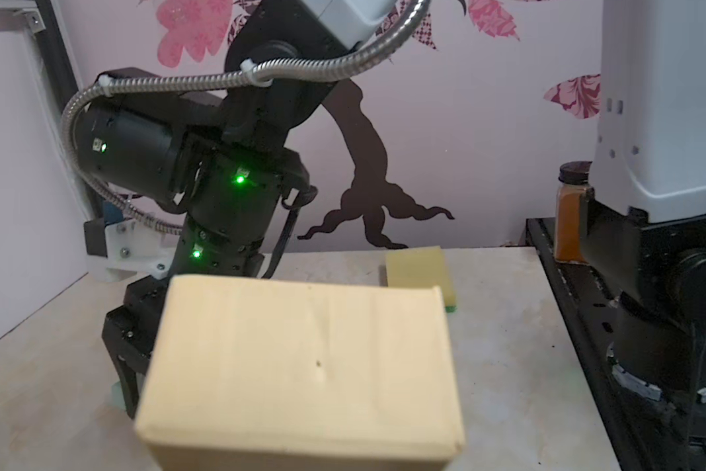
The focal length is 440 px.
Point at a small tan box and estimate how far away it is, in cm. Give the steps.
Position in the image: (299, 422)
Edges: (141, 396), (460, 413)
Apparent span = √((460 - 141)² + (413 - 396)²) = 319 px
Physical span ≈ 4.8 cm
Distance = focal length × physical span / apparent span = 440 × 4.8 / 319 = 6.6 cm
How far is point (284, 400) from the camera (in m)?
0.067
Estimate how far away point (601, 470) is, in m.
0.312
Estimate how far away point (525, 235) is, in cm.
68.5
